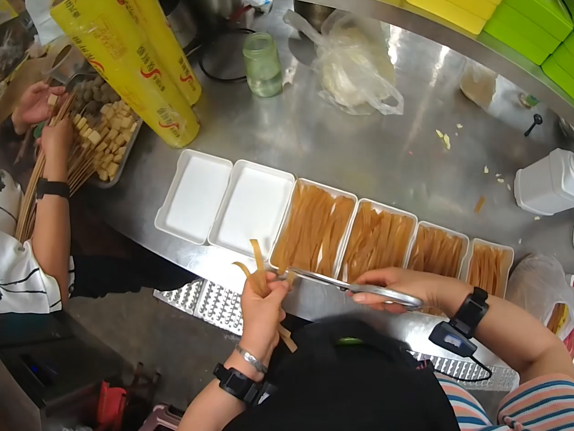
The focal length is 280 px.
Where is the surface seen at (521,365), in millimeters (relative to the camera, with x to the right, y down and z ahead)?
(295, 199, 225)

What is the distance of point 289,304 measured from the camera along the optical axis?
1.611 ft

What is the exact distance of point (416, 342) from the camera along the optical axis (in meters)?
0.455

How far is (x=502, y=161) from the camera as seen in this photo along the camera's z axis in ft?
1.674

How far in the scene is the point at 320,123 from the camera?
1.810ft

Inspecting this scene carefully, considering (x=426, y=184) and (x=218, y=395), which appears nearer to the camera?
(x=218, y=395)

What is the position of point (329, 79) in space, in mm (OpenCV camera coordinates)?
(77, -260, 485)

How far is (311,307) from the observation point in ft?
1.590

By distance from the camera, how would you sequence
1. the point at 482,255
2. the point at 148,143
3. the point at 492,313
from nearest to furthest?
the point at 492,313 → the point at 482,255 → the point at 148,143

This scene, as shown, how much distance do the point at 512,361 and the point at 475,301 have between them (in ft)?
0.350

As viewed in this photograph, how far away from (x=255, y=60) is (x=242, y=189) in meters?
0.248

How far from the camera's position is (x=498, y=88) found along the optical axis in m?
0.554

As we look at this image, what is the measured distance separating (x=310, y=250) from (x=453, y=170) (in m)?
0.350

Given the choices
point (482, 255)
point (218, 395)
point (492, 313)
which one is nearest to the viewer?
point (492, 313)

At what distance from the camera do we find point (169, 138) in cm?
52.0

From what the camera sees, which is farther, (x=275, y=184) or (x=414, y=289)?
(x=275, y=184)

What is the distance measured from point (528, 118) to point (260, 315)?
0.835m

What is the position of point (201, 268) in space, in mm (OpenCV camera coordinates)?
(-165, 100, 515)

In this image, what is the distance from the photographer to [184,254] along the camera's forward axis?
1.715 feet

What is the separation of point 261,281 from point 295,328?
107 millimetres

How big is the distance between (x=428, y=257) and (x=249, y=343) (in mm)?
349

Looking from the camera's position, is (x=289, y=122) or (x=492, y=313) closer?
(x=492, y=313)

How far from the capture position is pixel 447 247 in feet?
1.544
